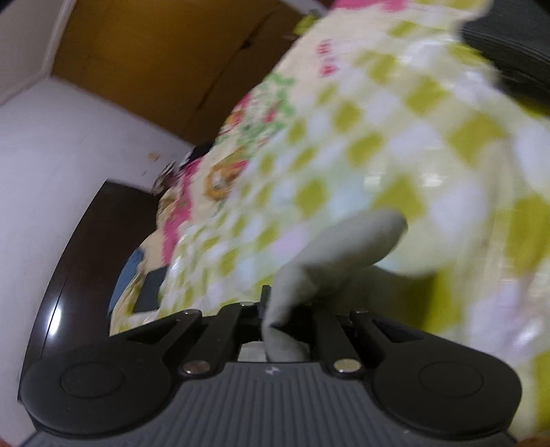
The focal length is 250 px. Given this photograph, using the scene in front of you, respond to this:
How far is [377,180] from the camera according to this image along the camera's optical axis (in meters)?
0.275

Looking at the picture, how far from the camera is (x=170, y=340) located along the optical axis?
67mm

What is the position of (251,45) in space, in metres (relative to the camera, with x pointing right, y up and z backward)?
(-0.175, 1.557, -1.747)

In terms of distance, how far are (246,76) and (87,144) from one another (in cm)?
150.2

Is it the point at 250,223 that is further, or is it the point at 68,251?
the point at 68,251

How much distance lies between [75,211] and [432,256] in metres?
1.840

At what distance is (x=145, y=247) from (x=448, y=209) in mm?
1286

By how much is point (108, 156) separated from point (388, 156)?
2.167 metres

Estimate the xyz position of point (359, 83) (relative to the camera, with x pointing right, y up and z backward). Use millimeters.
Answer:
(153, 254, -376)

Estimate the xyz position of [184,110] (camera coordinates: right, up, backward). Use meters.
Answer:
(-0.849, 1.157, -2.189)

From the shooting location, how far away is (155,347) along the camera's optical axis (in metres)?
0.062

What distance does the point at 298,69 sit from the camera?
2.358 ft

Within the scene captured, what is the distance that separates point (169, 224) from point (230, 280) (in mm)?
852

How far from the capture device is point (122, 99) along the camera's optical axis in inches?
79.07

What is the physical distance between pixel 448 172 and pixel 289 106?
50.7 cm

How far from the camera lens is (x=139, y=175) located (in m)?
1.880

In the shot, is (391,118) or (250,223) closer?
(391,118)

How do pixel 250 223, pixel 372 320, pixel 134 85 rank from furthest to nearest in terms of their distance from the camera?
pixel 134 85 → pixel 250 223 → pixel 372 320

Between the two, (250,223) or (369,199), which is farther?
(250,223)

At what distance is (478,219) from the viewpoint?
0.491ft

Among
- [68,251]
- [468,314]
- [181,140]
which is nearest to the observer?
[468,314]

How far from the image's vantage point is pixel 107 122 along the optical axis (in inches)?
75.41

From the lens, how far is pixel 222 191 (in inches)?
33.39
